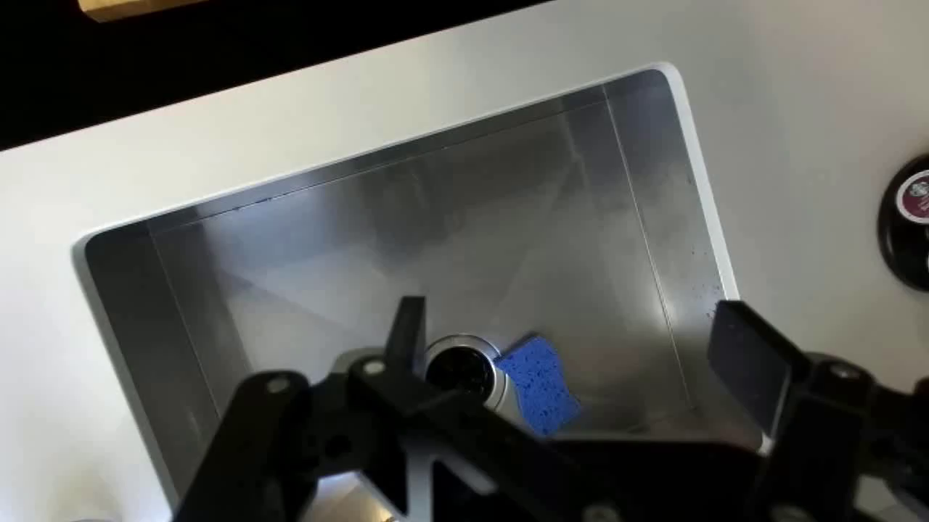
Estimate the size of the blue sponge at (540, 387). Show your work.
Physical size: about 11.8 cm
Opposite edges: (518, 344), (561, 425)
Size in pixels = sqrt((561 - 518)^2 + (425 - 344)^2) = 92 px
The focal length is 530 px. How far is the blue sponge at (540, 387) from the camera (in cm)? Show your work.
Depth = focal length * physical size / size in pixels = 530 * 11.8 / 92 = 68.0 cm
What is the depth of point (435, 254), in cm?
64.9
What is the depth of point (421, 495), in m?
0.099
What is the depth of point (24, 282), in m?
0.438
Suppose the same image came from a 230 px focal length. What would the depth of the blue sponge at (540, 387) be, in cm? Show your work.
Depth = focal length * physical size / size in pixels = 230 * 11.8 / 92 = 29.5 cm
